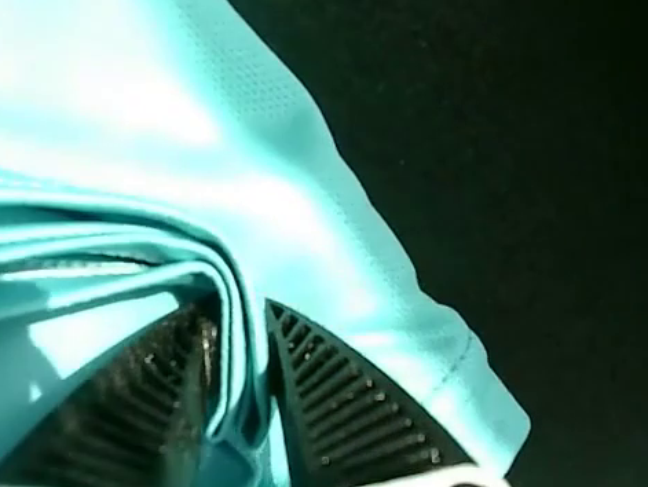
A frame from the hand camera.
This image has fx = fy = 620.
What distance separates the teal shirt at (44, 91) from the camera (mm)? 121 mm
how far the teal shirt at (44, 91) from pixel (46, 248)
[mm] 32 mm
pixel (73, 176) or pixel (608, 182) nearer to camera pixel (73, 176)
What's the z-distance of pixel (46, 248) from the camera (mm)? 120 mm
